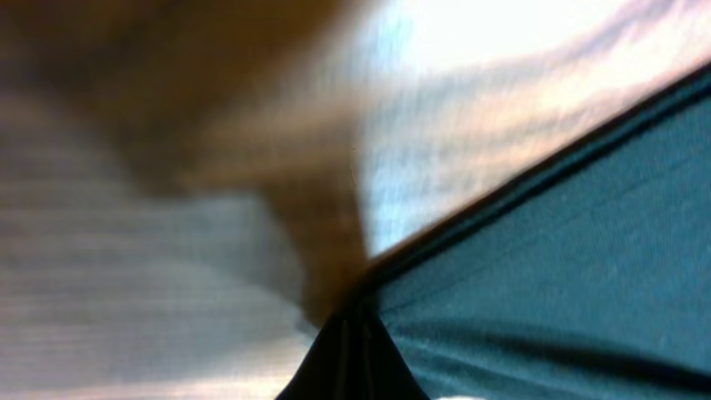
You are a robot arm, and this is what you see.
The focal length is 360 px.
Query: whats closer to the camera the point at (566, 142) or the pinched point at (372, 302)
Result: point at (566, 142)
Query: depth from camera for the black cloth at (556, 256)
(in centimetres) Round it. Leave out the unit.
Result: 9
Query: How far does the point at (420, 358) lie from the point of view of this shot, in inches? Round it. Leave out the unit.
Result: 4
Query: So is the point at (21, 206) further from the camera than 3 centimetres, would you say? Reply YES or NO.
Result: YES
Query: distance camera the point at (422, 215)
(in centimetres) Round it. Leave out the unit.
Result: 7
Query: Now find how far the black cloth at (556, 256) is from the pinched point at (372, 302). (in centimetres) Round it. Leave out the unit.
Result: 5
